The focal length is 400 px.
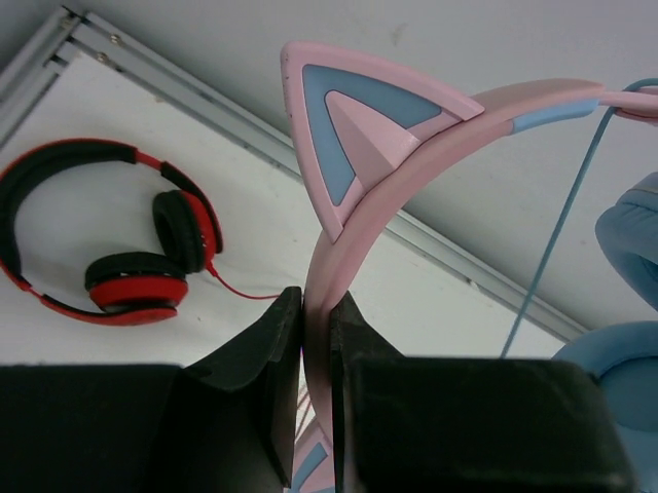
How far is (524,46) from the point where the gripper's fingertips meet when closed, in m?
0.32

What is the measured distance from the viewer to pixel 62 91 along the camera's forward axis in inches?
16.50

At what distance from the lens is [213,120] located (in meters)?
0.50

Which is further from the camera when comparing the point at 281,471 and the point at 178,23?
the point at 178,23

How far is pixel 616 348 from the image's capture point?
162 millimetres

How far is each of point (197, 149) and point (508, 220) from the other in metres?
0.43

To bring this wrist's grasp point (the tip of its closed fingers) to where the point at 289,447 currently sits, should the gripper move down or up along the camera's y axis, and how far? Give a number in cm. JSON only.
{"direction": "down", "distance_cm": 3.4}

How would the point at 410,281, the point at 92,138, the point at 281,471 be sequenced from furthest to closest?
1. the point at 410,281
2. the point at 92,138
3. the point at 281,471

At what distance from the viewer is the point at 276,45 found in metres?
0.43

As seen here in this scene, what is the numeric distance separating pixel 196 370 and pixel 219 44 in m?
0.48

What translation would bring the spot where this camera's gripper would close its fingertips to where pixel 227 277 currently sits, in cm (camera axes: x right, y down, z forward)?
(-11.6, 1.4, 32.0)

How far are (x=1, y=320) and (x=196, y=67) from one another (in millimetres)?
355

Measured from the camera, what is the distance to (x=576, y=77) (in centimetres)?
34.4

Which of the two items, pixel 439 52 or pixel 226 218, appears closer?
pixel 439 52

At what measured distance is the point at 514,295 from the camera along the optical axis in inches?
27.36

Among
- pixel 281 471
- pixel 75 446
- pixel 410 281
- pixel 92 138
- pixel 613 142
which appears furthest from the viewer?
pixel 410 281

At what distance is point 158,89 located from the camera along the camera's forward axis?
47.7cm

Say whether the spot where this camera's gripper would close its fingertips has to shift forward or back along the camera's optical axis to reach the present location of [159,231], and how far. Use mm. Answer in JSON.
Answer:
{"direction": "forward", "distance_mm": 255}

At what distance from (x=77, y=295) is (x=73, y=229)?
0.07 metres

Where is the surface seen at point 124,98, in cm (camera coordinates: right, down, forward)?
(-23.2, -17.3, 44.6)

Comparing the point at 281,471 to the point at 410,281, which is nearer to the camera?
the point at 281,471

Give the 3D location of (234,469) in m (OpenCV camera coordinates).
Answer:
(-0.015, 0.033, 0.060)

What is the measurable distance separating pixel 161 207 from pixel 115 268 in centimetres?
7.2

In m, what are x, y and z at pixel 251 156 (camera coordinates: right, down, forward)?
(-0.101, -0.119, 0.503)

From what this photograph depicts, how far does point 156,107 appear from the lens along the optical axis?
1.511ft

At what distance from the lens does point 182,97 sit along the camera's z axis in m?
0.49

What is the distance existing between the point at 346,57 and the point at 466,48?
309 millimetres
